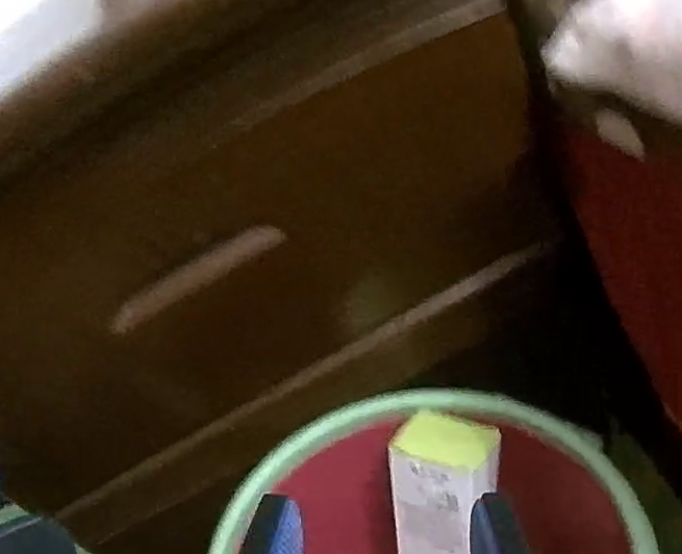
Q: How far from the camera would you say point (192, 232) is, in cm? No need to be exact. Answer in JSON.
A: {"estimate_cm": 29}
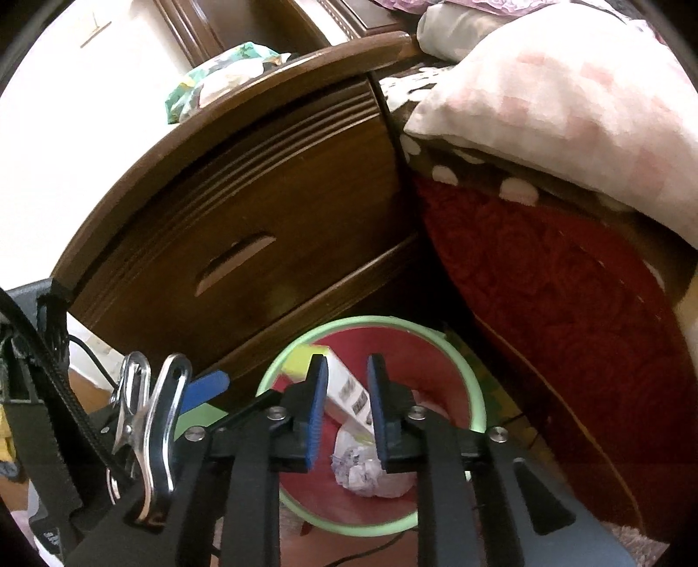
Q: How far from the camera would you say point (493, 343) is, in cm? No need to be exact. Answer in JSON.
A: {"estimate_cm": 30}
